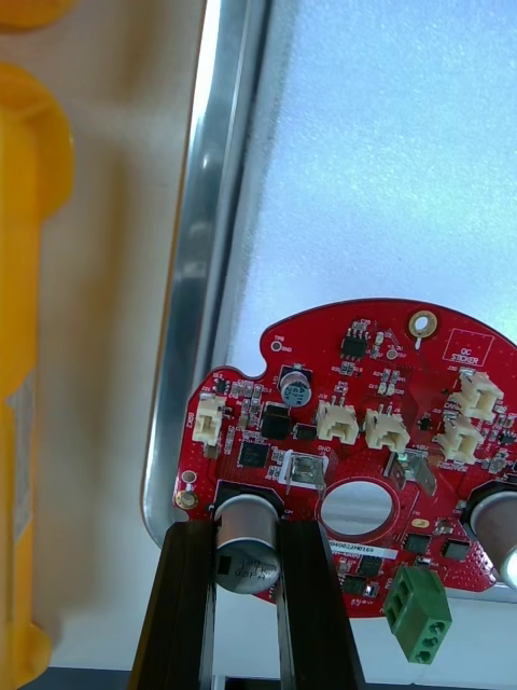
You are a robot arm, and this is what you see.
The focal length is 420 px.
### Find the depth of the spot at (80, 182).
Roughly 5.8 inches from the viewpoint.

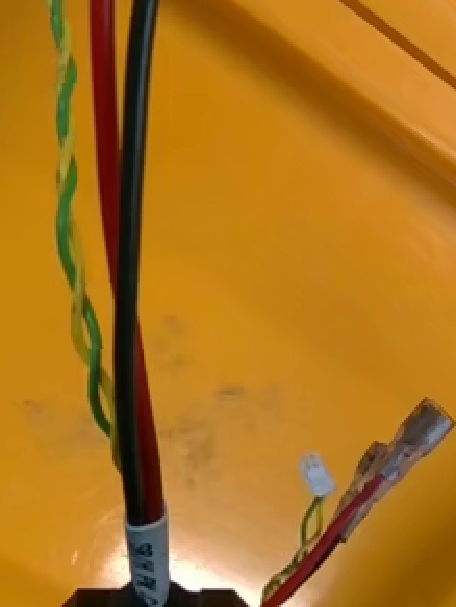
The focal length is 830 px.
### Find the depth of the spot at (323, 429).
Roughly 12.8 inches from the viewpoint.

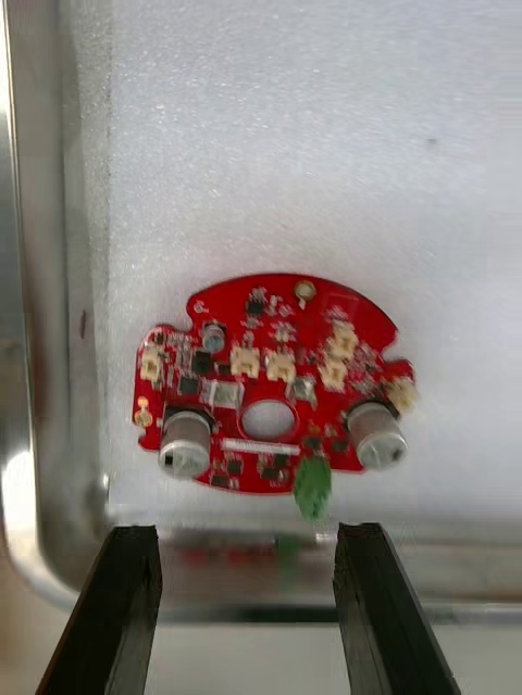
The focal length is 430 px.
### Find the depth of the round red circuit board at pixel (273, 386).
Roughly 5.5 inches from the viewpoint.

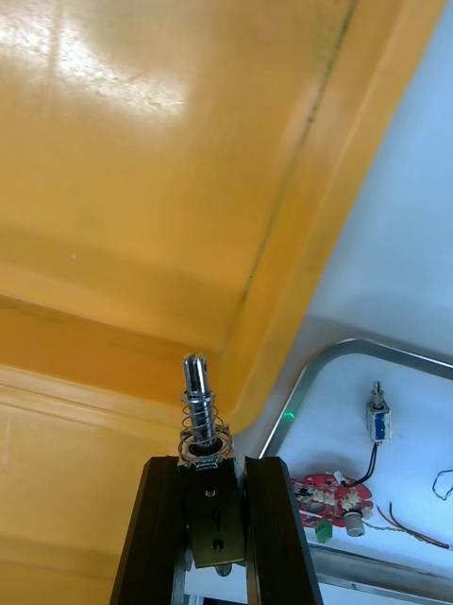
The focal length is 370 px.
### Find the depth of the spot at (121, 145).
Roughly 9.0 inches from the viewpoint.

